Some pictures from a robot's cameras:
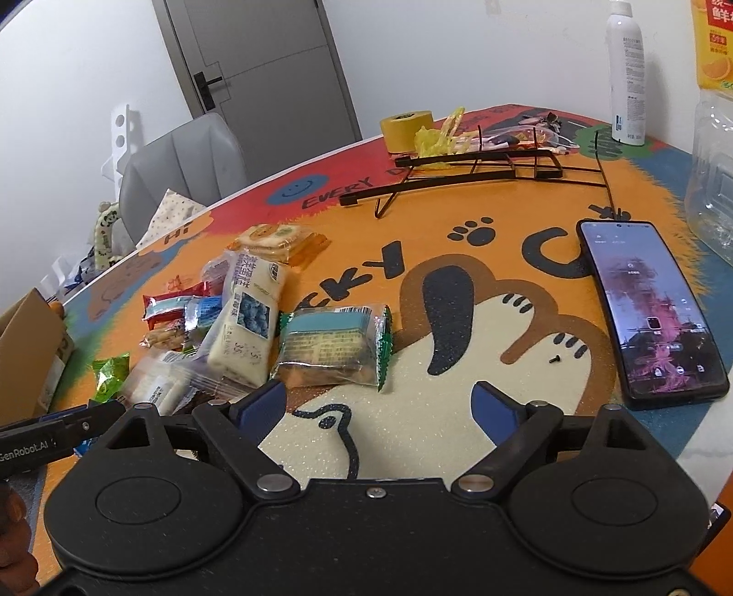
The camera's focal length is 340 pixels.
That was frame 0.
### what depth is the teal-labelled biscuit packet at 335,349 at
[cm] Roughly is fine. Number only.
19

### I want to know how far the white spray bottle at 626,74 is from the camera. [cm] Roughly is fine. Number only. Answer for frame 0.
30

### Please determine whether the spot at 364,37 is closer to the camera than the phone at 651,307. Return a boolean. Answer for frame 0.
False

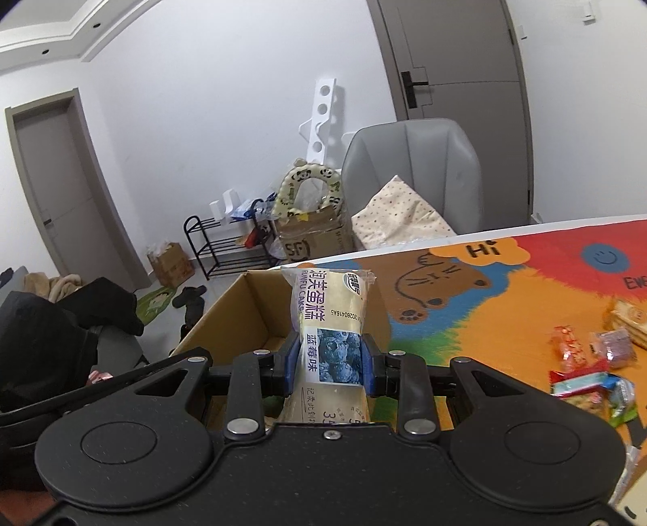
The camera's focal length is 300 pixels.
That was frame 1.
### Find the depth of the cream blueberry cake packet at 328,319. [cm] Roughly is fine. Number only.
13

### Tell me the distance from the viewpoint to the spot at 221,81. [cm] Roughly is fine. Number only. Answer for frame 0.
141

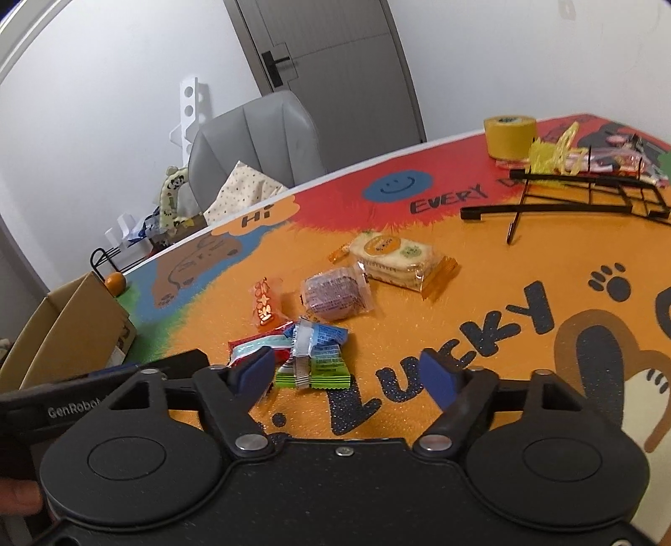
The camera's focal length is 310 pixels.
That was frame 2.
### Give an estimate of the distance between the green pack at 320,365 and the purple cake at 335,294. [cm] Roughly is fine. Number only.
6

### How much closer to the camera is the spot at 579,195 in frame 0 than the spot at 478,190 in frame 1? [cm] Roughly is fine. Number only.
54

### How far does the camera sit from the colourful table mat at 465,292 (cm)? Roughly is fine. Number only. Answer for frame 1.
37

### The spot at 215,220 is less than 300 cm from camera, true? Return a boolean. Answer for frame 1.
True

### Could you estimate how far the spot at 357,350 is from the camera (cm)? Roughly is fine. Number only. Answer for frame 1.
12

